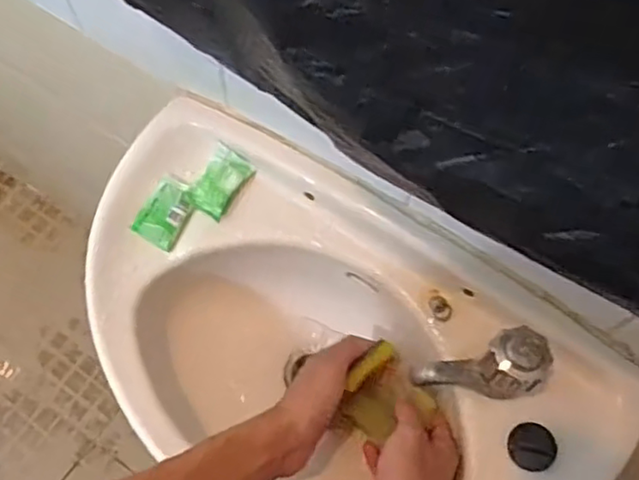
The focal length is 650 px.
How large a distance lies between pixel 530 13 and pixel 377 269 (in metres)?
0.37

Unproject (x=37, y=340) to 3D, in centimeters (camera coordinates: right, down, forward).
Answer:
(-69.4, 24.7, 159.0)

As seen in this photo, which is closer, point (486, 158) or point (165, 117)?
point (486, 158)

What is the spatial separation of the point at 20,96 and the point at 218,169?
1.52 m

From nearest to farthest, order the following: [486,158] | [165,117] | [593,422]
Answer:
[486,158] < [593,422] < [165,117]

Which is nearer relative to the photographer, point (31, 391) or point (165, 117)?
point (165, 117)

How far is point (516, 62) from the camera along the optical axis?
30.6 centimetres

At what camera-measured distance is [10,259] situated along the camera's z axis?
65.84 inches

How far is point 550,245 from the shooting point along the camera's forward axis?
1.172ft

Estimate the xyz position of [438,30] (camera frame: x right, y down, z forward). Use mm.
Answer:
(57, -100, 313)

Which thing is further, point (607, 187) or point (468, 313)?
point (468, 313)

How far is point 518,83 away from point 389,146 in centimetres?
8.4

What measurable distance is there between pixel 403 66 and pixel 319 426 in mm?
336

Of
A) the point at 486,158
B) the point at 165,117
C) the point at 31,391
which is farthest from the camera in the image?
the point at 31,391

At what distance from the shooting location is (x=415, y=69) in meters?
0.33

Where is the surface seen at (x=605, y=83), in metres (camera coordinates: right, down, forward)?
(0.124, -0.068, 0.288)

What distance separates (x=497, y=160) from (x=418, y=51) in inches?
2.72

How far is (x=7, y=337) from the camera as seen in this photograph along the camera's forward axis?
1601 mm

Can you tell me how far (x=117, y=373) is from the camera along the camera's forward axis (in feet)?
1.90

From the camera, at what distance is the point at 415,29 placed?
1.043 feet

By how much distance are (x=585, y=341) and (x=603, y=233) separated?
268 millimetres

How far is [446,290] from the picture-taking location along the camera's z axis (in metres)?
0.60

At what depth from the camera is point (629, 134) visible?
11.49 inches
